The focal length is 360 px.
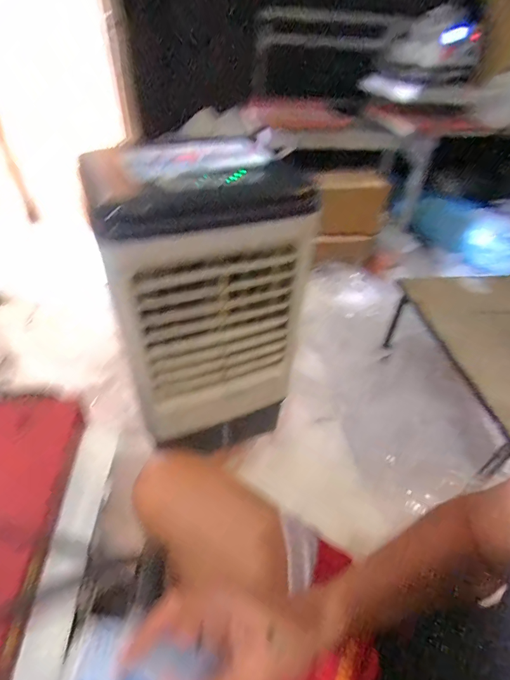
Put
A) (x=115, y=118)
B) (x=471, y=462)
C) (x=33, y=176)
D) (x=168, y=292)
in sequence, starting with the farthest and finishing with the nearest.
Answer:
(x=33, y=176), (x=115, y=118), (x=471, y=462), (x=168, y=292)

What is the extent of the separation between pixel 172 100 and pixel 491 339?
1567 mm

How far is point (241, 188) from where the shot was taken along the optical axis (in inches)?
22.45

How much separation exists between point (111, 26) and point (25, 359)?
136.3 centimetres

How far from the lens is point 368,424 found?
1.429 metres

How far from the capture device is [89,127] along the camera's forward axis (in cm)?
168.1

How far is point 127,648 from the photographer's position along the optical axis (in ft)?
0.788

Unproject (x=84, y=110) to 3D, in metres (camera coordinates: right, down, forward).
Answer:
(-0.815, -1.096, 1.702)

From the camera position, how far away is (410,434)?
4.556 feet

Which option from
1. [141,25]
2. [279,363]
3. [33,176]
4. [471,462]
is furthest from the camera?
[33,176]

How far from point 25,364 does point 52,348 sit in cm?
12.9

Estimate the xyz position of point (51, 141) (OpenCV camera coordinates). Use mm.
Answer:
(-1058, -1031, 1853)

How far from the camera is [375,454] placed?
4.269 feet

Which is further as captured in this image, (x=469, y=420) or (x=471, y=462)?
(x=469, y=420)

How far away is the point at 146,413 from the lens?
79.6 centimetres

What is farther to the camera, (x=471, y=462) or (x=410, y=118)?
(x=410, y=118)

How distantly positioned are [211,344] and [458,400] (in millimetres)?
1130

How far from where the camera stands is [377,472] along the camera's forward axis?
123.8cm

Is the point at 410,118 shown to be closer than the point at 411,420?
No

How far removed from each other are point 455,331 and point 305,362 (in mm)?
578

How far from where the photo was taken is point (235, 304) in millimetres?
679

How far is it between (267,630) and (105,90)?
6.531 feet

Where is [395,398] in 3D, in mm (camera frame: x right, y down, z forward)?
(569, 238, 1446)
